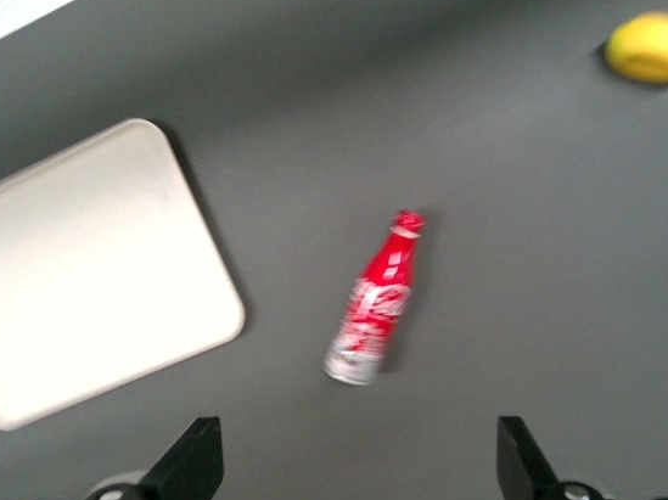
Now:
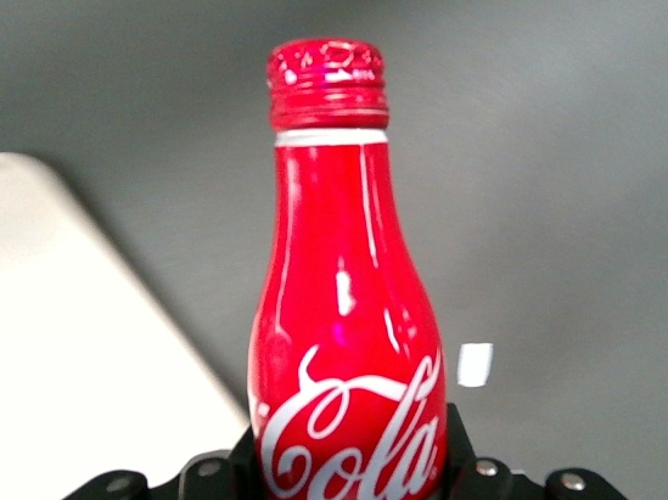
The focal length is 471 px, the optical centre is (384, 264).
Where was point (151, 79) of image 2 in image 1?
[233, 98]
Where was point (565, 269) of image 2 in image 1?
[441, 266]
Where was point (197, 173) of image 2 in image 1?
[245, 156]
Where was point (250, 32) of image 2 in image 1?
[292, 84]
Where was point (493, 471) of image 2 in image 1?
on the gripper
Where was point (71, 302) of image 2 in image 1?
[163, 210]
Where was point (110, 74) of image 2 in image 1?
[212, 91]
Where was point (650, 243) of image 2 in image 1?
[498, 265]
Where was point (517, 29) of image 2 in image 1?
[447, 116]
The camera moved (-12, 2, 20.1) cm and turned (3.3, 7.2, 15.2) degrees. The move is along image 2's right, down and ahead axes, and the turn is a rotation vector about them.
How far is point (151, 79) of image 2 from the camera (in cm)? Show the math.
Same point in image 1: (233, 98)
Lens distortion: small
With the camera's turn undone = (233, 98) rotated by (-3.3, -7.2, -15.2) degrees = (131, 174)
Parallax in y = 174 − 79 = 95 px
Pixels from centre = 174 − 264 = -90 px
Depth = (focal length × move down − pixels from centre × move ahead) ÷ parallax = (471 × 2 − (-90) × 20.1) ÷ 95 = (942 − (-1809)) ÷ 95 = 2751 ÷ 95 = 29.0 cm
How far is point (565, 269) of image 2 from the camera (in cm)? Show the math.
Same point in image 1: (441, 266)
Lens distortion: small
With the camera's turn undone = (441, 266) rotated by (-3.3, -7.2, -15.2) degrees = (384, 286)
Parallax in x = 384 − 565 = -181 px
Pixels from centre = 384 − 384 = 0 px
Depth = (focal length × move right − pixels from centre × move ahead) ÷ parallax = (471 × (-12) − 0 × 20.1) ÷ (-181) = (-5652 − 0) ÷ (-181) = -5652 ÷ (-181) = 31.2 cm
